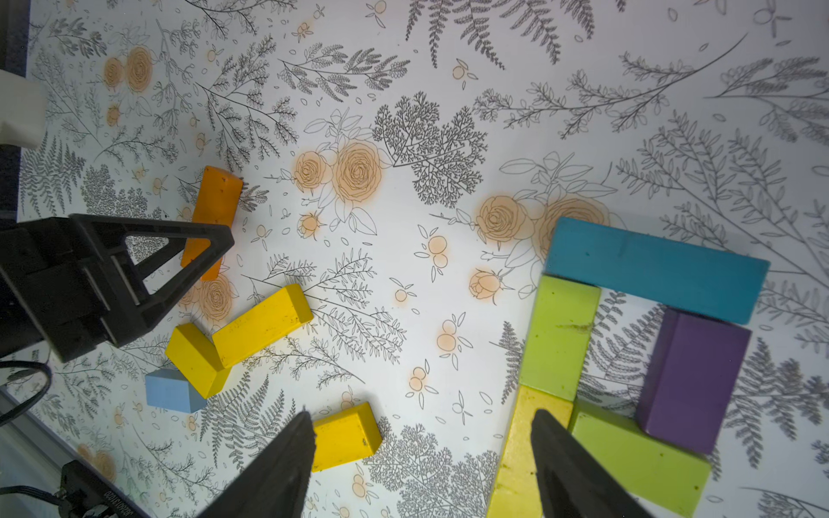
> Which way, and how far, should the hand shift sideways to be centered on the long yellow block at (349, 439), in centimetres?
Left: 4.9cm
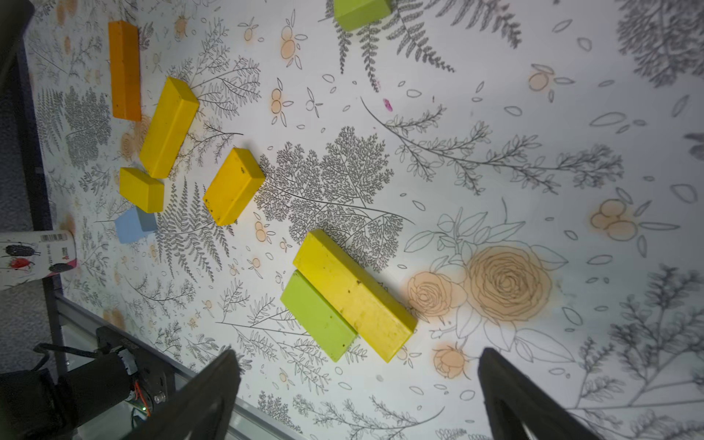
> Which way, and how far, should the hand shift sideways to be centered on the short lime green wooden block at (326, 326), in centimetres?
Left: 2.0cm
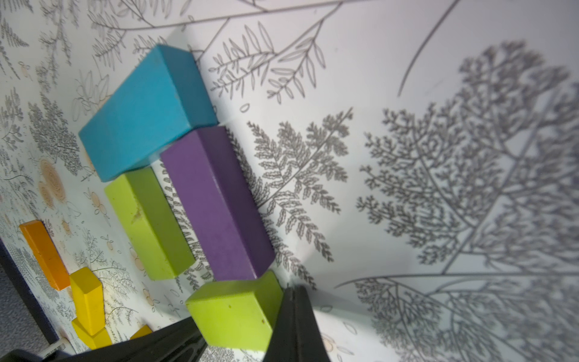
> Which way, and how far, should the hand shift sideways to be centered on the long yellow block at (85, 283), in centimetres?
Left: 21.6cm
